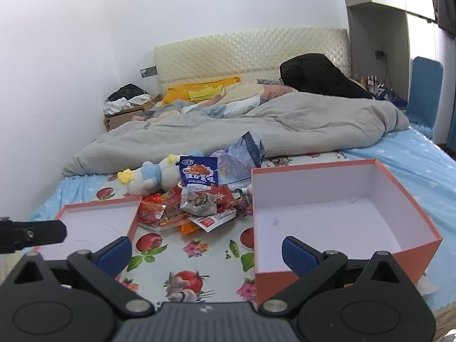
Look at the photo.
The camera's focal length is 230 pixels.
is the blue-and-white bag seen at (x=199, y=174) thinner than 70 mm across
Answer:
No
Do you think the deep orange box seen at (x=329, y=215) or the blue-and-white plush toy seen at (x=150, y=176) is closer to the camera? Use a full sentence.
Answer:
When the deep orange box seen at (x=329, y=215) and the blue-and-white plush toy seen at (x=150, y=176) are compared by distance to the camera, the closer is the deep orange box.
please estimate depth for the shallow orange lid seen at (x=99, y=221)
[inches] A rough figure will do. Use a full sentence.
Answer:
From the lens, the shallow orange lid seen at (x=99, y=221) is about 26 in away.
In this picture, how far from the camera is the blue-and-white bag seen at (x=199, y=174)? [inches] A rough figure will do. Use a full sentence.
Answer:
Along the camera's viewing axis, the blue-and-white bag seen at (x=199, y=174) is 27 in out.
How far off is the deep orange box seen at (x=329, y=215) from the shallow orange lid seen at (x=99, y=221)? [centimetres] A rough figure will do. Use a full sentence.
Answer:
The direct distance between the shallow orange lid seen at (x=99, y=221) and the deep orange box seen at (x=329, y=215) works out to 65 cm.
